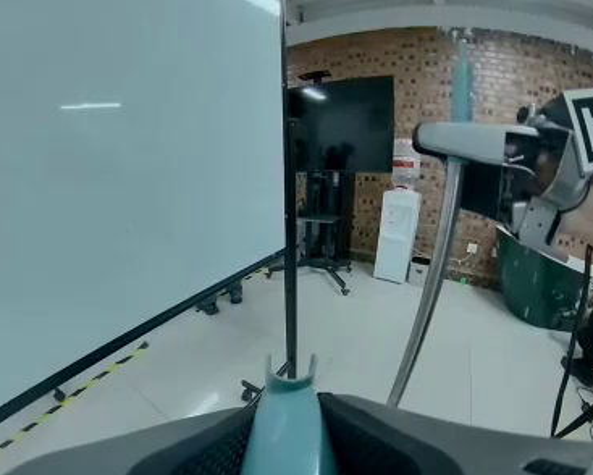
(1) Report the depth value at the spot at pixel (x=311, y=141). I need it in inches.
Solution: 76.7
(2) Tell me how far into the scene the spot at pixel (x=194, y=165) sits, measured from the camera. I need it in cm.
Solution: 36.4
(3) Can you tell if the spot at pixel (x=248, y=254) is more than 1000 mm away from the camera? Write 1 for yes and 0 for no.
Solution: 0
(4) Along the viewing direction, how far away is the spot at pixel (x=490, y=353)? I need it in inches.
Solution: 48.8
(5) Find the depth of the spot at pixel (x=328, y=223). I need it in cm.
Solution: 224.9
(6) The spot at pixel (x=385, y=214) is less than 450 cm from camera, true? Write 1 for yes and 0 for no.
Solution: 1
